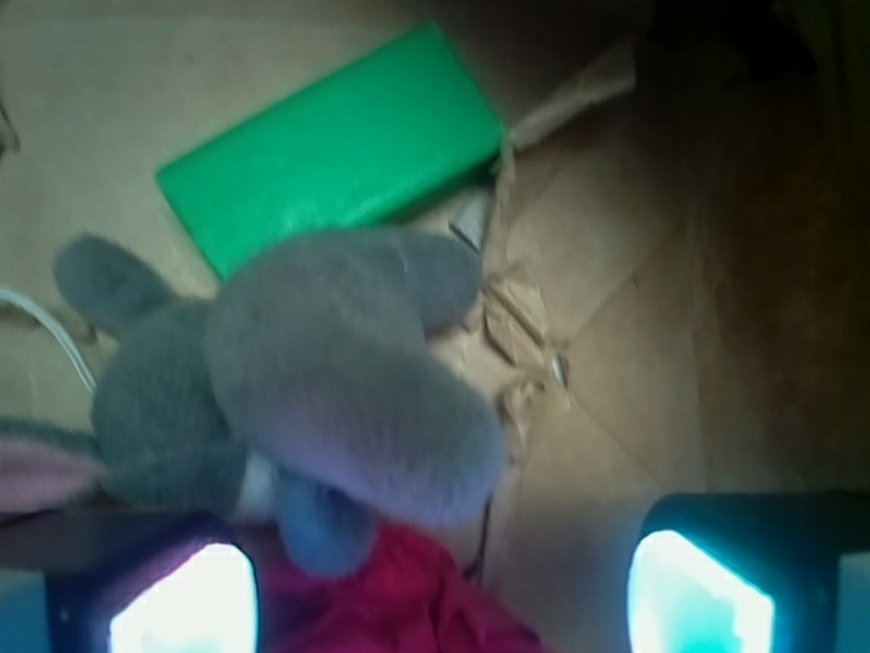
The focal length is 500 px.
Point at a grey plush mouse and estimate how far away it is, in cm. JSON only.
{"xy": [288, 400], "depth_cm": 5.7}
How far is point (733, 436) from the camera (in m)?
0.112
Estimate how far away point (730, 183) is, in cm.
10.8
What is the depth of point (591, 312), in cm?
11.0
